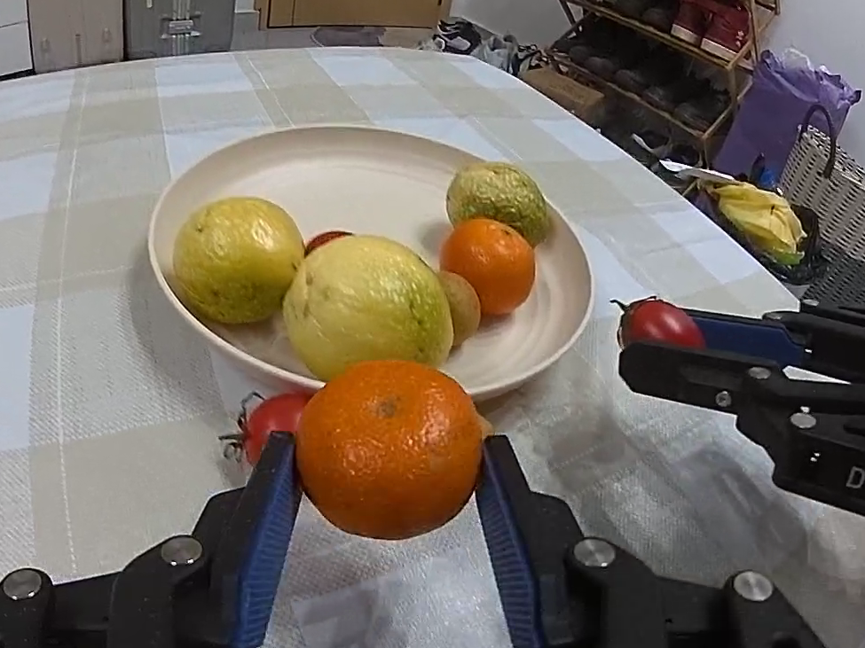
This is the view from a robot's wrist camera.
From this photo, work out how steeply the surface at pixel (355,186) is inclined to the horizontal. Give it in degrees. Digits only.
4
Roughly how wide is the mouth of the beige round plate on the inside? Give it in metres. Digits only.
0.190
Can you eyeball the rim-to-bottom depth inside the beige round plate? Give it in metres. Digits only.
0.023
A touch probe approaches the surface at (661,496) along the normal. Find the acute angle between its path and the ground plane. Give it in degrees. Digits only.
90
